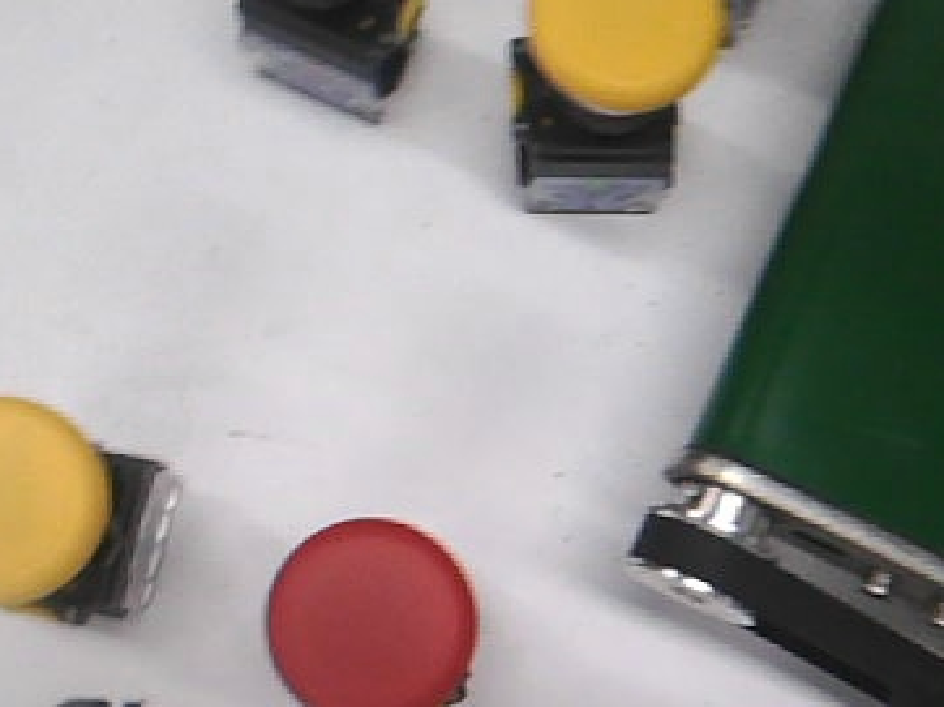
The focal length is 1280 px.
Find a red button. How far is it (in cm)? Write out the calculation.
Location: (368, 606)
Opposite edges: (272, 657), (470, 591)
Size in the image = √((470 − 272)² + (657 − 591)²) = 209 px
Physical size ≈ 3.7 cm
Distance = focal length × physical size / size in the image = 1280 × 3.7 / 209 = 22.7 cm
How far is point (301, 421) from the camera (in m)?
0.308
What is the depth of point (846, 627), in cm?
24.5
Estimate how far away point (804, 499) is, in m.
0.240
